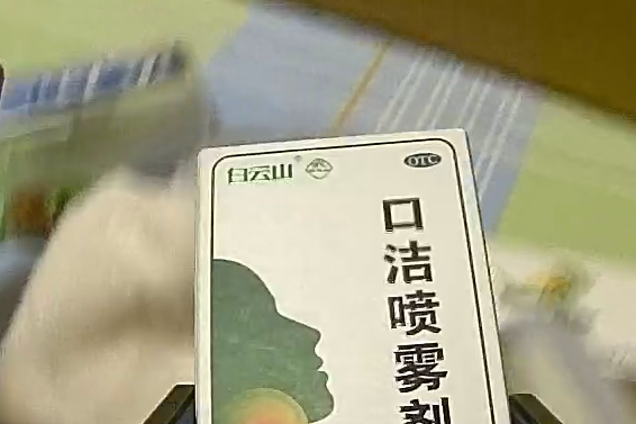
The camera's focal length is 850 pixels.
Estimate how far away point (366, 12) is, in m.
0.36
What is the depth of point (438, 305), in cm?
12.8
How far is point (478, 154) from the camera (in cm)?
32.8
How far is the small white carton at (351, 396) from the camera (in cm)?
12.7
